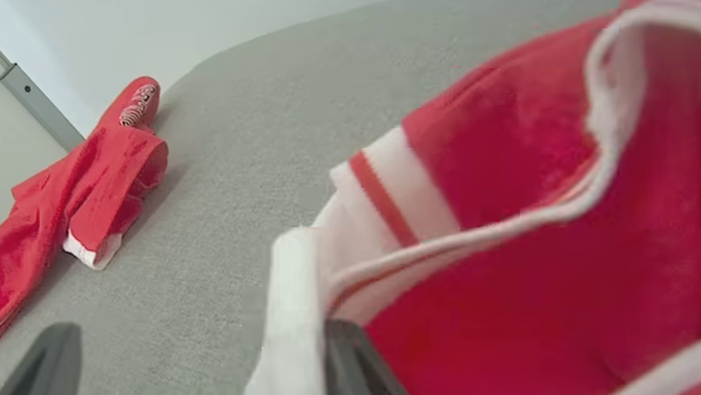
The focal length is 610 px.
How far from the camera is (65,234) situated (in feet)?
1.265

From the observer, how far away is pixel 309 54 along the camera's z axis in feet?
1.393

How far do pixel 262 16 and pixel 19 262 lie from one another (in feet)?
1.445

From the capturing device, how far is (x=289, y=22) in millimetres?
717

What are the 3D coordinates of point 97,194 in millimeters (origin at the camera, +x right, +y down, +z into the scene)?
(-156, -4, 363)

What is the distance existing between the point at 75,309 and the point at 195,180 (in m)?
0.109

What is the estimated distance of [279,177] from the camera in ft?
1.058

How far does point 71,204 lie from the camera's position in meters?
0.378

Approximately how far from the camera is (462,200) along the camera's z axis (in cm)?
14.8

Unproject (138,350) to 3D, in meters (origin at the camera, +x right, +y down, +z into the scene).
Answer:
(-0.102, 0.074, 0.282)

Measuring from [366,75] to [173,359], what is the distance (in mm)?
187

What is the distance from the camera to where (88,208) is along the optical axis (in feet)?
1.191

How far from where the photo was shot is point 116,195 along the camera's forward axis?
0.360 metres

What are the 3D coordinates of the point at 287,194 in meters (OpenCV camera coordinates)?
(-0.031, -0.002, 0.307)

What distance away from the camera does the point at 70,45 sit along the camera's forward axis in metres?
0.920
